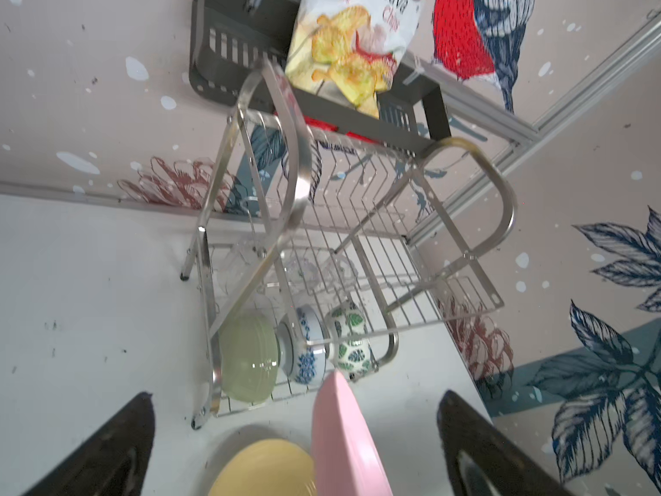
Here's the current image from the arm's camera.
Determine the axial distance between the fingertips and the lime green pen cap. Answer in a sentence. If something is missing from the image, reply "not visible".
not visible
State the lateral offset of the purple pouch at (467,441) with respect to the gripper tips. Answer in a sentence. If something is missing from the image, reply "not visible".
not visible
